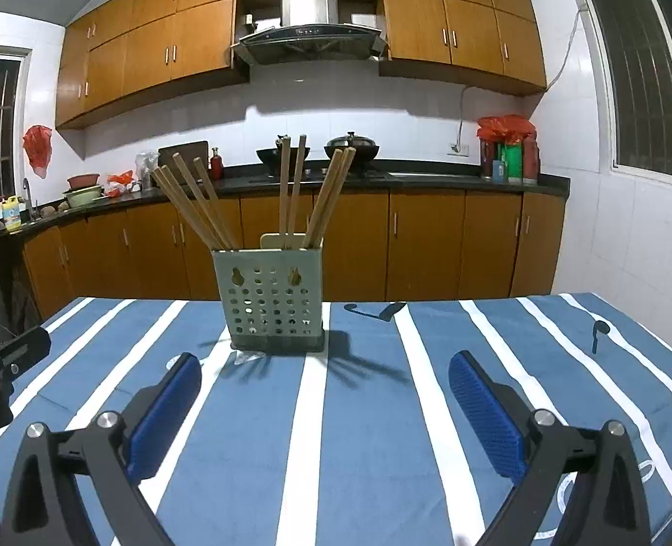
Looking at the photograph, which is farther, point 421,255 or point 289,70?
point 289,70

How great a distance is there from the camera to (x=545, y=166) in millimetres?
1645

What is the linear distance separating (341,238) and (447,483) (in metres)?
1.419

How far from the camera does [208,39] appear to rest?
1311 mm

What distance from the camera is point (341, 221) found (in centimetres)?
154.1

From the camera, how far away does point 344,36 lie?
130.8 cm

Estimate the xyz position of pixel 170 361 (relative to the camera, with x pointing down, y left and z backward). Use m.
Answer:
(0.124, 0.229, -0.361)

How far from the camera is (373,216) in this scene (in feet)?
5.024

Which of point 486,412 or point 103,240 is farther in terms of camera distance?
point 103,240

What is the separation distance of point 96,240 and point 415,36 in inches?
95.46

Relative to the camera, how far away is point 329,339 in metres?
0.430

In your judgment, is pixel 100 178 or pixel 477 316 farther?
pixel 100 178

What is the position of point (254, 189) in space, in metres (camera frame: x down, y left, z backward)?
(-0.432, 0.418, -1.475)

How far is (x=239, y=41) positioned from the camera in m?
1.288

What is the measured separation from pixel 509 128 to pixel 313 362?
2085 mm

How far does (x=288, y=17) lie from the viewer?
1335 millimetres

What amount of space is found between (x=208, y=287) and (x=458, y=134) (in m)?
1.989
